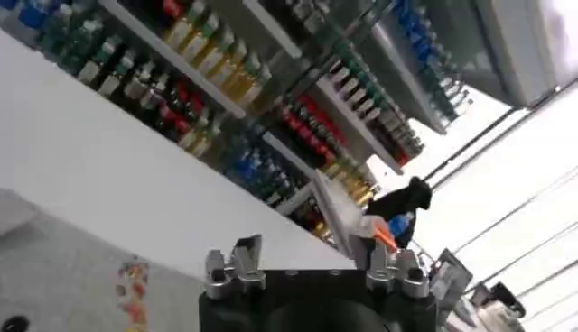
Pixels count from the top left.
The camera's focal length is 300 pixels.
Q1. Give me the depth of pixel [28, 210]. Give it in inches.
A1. roughly 10.4in

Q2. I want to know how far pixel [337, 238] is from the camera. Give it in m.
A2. roughly 1.132m

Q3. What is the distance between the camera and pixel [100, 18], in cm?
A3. roughly 114.0cm

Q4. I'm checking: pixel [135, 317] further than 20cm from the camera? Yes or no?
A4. yes

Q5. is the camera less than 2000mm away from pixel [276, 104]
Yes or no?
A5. yes

